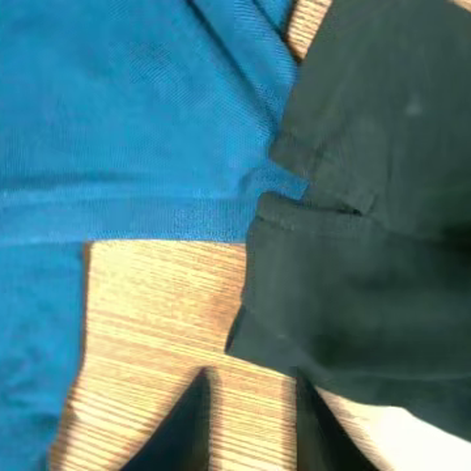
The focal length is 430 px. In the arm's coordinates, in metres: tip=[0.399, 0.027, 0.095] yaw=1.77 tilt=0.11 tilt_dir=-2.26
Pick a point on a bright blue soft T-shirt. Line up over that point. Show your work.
Bright blue soft T-shirt: at (55, 123)
Going straight down, the gripper lands at: (267, 246)
Error right in the image ≈ -0.087 m
Error up in the image ≈ 0.046 m
Image right, in the arm's axes = (cos(yaw), sin(yaw)) = (cos(1.77), sin(1.77)) = (-0.198, 0.980)
Image up, in the arm's axes = (-sin(yaw), cos(yaw)) = (-0.980, -0.198)
Move = error right × image right + error up × image up = -0.087 × (-0.198, 0.980) + 0.046 × (-0.980, -0.198) = (-0.028, -0.094) m
Target = tip + move = (0.399, 0.027) + (-0.028, -0.094) = (0.371, -0.067) m
Length of the move = √((-0.028)² + (-0.094)²) = 0.098 m
Lined up to begin with (within 0.02 m)? 0.098 ≥ 0.02, so no
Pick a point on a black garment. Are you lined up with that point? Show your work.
Black garment: at (459, 288)
Going straight down, the gripper lands at: (267, 246)
Error right in the image ≈ 0.079 m
Error up in the image ≈ -0.015 m
Image right, in the arm's axes = (cos(yaw), sin(yaw)) = (cos(1.77), sin(1.77)) = (-0.198, 0.980)
Image up, in the arm's axes = (-sin(yaw), cos(yaw)) = (-0.980, -0.198)
Move = error right × image right + error up × image up = 0.079 × (-0.198, 0.980) + (-0.015) × (-0.980, -0.198) = (-0.001, 0.080) m
Target = tip + move = (0.399, 0.027) + (-0.001, 0.080) = (0.398, 0.107) m
Length of the move = √((-0.001)² + 0.080²) = 0.080 m
Lined up (within 0.02 m)? 0.080 ≥ 0.02, so no
